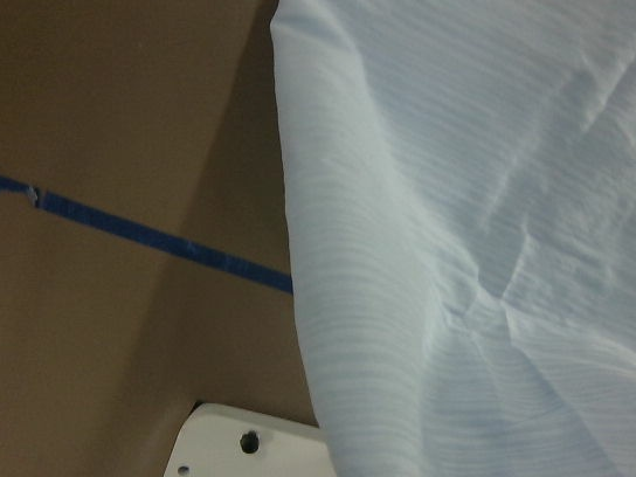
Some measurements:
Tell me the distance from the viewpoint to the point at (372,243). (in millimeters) The camera is 216mm from the point at (372,243).
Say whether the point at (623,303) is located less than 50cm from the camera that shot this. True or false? true
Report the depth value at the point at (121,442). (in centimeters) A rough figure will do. The point at (121,442) sits about 32cm away.
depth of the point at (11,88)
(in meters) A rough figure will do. 0.27m.
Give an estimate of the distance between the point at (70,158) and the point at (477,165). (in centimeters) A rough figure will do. Best guess: 21cm.
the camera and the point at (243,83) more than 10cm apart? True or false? true
